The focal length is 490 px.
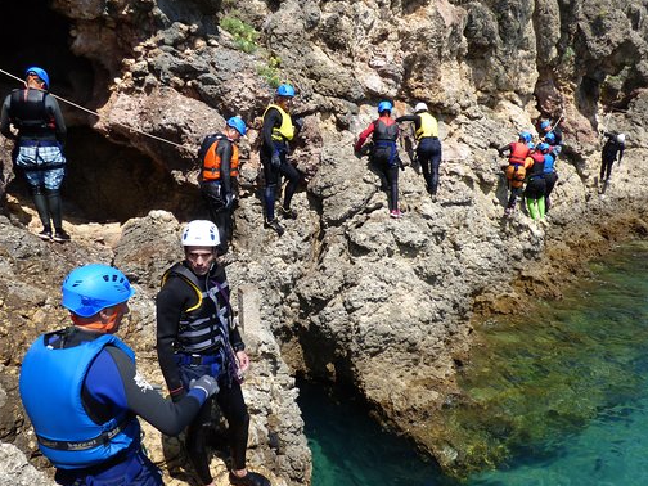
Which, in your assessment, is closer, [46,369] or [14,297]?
[46,369]

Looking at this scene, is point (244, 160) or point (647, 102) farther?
point (647, 102)

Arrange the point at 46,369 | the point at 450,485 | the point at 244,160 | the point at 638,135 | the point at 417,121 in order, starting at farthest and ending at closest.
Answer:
the point at 638,135 > the point at 417,121 > the point at 244,160 > the point at 450,485 > the point at 46,369

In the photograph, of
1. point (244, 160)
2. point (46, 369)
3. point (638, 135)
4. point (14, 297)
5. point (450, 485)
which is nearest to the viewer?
point (46, 369)

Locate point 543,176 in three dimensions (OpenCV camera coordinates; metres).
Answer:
(5.42, -1.64, 11.92)

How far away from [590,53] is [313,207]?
1283cm

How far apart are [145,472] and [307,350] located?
5575 millimetres

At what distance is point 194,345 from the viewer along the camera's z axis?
3850mm

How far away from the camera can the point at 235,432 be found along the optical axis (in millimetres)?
4203

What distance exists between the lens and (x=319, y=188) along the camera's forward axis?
8.82 metres

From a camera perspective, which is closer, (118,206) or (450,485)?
(450,485)

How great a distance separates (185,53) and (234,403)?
6.09 metres

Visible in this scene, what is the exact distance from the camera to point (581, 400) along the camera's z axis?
7805 mm

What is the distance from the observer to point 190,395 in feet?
9.56

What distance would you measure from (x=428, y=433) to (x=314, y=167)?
484 centimetres

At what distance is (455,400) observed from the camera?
763 centimetres

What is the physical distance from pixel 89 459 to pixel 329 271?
5.79m

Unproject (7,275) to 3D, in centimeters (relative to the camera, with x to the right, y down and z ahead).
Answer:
(-314, 32, 499)

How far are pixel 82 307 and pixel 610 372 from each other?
8.82 metres

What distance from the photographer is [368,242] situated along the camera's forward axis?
27.8 ft

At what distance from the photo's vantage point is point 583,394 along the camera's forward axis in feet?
26.1

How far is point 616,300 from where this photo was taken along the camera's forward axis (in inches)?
439

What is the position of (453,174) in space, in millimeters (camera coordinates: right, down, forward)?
(2902, -1543, 10882)
